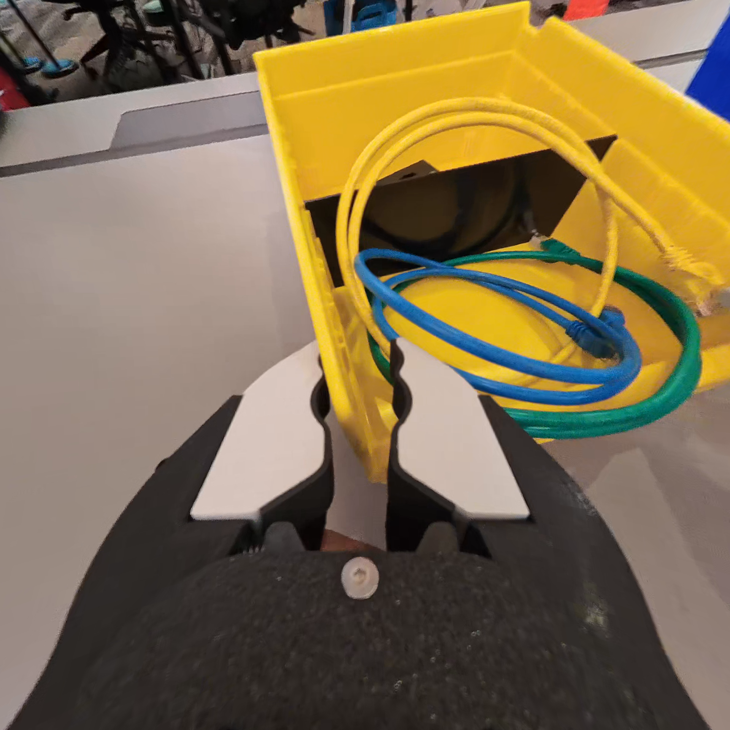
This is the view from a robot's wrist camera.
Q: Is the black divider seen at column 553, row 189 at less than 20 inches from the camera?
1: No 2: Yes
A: 2
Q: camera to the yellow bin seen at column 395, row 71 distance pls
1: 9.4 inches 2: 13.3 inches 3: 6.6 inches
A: 1
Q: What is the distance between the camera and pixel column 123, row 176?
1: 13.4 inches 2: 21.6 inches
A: 1
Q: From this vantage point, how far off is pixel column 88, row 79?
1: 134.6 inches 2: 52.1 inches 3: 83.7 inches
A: 3
